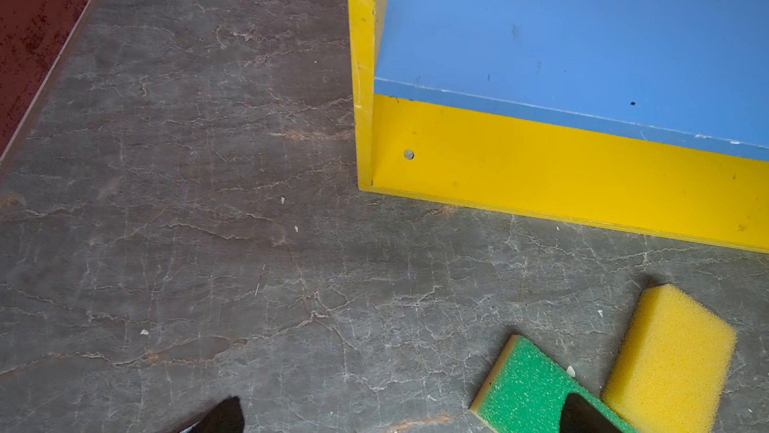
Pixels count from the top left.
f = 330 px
- From the tips of the fingers, how far forward along the approach axis is the yellow sponge at (668, 373) (m)?
= 0.124
- How far must the arm move sideways so the gripper is aligned with the yellow sponge at (668, 373) (m)? Count left as positive.
= -0.214
